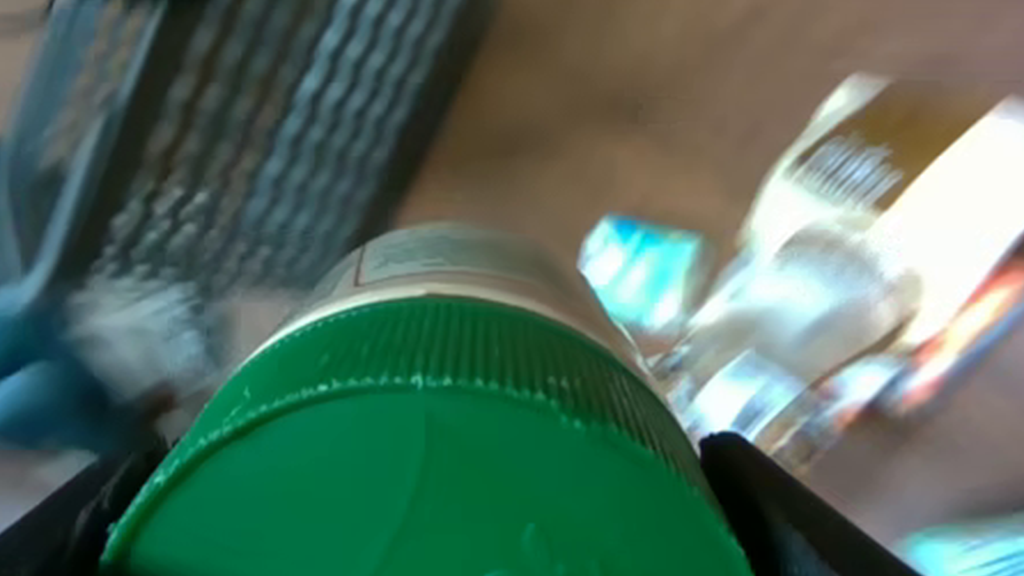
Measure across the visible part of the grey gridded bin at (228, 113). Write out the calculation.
Actual size ≈ 35.7 cm
Opposite edges: (59, 9), (421, 156)
Apparent size = √((421 - 59)² + (156 - 9)²) = 391 px
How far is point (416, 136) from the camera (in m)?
0.668
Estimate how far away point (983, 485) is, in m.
0.330
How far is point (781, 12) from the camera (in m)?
0.462
